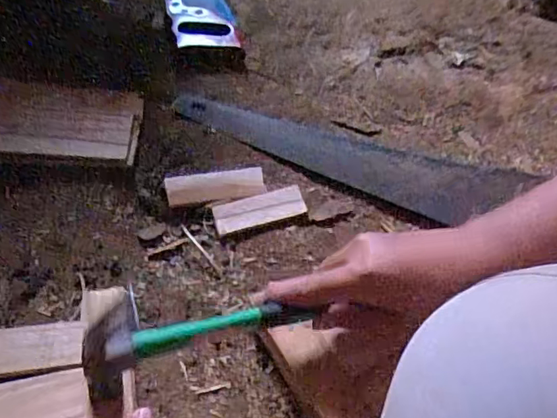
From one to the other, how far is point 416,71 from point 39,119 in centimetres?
47.1

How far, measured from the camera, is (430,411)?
216mm

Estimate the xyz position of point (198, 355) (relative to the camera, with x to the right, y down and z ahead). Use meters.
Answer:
(-0.065, 0.119, 0.419)

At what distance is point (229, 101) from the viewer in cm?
61.6

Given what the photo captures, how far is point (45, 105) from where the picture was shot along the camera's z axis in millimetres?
547

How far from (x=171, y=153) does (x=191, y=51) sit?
0.167 m

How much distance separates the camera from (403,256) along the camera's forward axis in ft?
1.196

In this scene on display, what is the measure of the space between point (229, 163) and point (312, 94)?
166 mm

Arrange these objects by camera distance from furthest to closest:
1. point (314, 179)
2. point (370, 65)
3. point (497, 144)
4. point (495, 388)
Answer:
point (370, 65)
point (497, 144)
point (314, 179)
point (495, 388)

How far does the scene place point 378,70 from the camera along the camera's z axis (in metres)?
0.696

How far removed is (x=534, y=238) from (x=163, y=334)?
27.4 cm

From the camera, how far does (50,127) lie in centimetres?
53.0

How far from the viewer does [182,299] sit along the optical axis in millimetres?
456

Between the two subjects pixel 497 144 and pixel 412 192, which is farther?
pixel 497 144

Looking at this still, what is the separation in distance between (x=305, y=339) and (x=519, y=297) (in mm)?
192

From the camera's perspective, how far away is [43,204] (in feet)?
1.631

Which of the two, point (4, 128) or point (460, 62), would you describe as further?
point (460, 62)

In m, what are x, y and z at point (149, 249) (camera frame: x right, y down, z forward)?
(-0.123, 0.038, 0.488)

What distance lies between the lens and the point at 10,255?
46.4 cm

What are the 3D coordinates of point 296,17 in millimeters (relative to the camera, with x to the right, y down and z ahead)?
(26, -285, 773)

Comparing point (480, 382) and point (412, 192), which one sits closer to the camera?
point (480, 382)

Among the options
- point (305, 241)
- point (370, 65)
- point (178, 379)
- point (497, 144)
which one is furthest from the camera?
point (370, 65)

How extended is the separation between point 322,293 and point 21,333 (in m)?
0.237
